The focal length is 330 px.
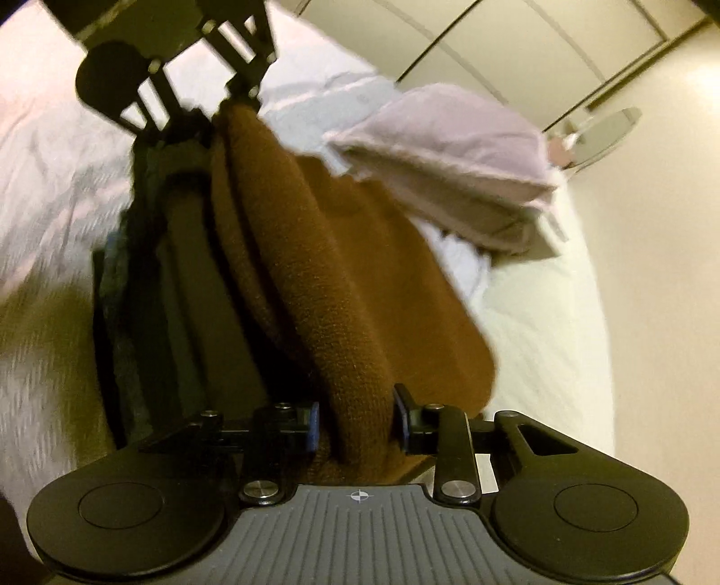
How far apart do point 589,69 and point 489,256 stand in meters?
1.478

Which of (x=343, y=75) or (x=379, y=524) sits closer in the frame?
(x=379, y=524)

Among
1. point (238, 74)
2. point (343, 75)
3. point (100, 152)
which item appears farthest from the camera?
point (343, 75)

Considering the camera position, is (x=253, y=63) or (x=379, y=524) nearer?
(x=379, y=524)

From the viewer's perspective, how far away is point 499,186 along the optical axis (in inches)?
23.62

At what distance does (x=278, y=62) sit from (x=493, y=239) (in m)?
0.754

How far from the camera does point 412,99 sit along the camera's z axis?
0.784 metres

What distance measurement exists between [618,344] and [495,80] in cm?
160.0

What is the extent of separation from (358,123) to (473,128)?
10.79 inches

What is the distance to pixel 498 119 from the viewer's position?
0.742 metres

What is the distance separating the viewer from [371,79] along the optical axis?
1.001 metres

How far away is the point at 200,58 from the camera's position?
21.77 inches

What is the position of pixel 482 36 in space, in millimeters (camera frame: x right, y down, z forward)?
(615, -1441, 1221)

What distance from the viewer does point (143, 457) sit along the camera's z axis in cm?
6.0

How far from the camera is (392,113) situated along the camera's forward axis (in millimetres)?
724

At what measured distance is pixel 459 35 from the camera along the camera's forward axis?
4.151 ft

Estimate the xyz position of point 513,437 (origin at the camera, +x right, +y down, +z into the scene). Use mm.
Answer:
(38, 31, 74)
